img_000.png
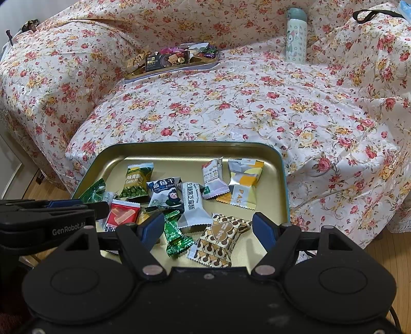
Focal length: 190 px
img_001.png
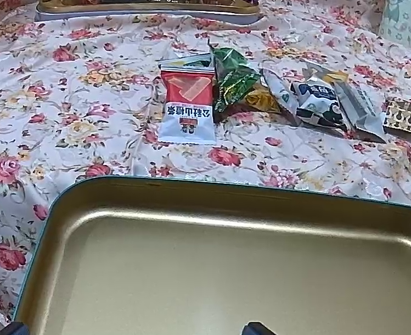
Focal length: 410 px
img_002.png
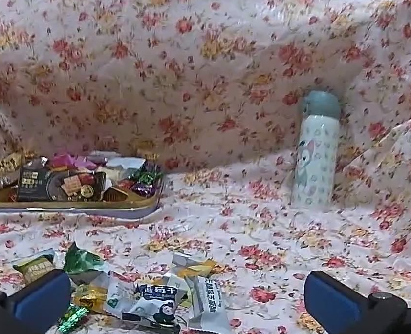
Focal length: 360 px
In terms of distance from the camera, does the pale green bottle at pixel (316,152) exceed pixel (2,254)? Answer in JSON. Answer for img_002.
{"answer": true}
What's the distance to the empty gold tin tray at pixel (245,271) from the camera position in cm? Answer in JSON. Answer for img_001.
{"answer_cm": 27.2}
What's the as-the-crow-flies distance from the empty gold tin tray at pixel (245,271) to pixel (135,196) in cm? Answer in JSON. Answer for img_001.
{"answer_cm": 9.6}
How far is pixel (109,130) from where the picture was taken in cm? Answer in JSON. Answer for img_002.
{"answer_cm": 65.7}
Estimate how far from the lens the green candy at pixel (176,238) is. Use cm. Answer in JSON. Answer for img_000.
{"answer_cm": 20.6}
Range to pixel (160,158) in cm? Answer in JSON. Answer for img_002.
{"answer_cm": 68.3}
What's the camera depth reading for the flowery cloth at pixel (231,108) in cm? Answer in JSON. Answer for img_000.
{"answer_cm": 35.9}
